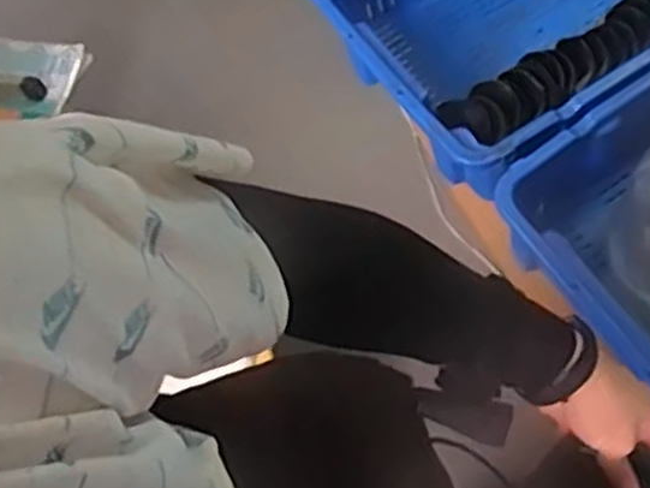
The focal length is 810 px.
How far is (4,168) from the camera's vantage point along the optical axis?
0.819ft

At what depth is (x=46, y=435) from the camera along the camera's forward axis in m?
0.256

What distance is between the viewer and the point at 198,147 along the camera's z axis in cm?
36.5

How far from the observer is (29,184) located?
254 mm

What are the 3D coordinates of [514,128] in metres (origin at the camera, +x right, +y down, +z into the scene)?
(0.236, -0.144, 0.981)

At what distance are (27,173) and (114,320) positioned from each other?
0.057m

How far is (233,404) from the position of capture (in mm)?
619

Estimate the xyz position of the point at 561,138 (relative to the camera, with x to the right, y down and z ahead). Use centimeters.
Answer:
(29.1, -12.8, 96.4)

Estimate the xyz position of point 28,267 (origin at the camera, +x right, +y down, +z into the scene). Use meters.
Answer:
(-0.081, 0.005, 0.244)

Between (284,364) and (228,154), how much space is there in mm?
322

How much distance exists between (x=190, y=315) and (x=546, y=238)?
0.657 meters

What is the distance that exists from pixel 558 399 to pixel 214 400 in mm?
245

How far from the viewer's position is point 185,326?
1.116 ft

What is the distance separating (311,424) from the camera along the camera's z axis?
0.649 meters

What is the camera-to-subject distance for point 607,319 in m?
0.874

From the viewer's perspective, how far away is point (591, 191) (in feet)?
3.653
